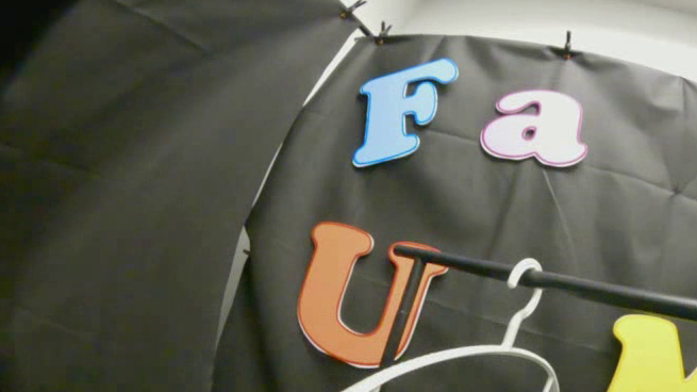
The z-distance from the camera to the rail at (x=646, y=298) is 0.140m.
The z-distance from the camera to the spot at (x=376, y=214) is 0.689m.
The z-distance from the camera to the spot at (x=365, y=336) is 0.574m.
The z-distance from the camera to the spot at (x=512, y=18) is 1.269m.
The z-distance from the camera to the spot at (x=249, y=203) is 0.779m.
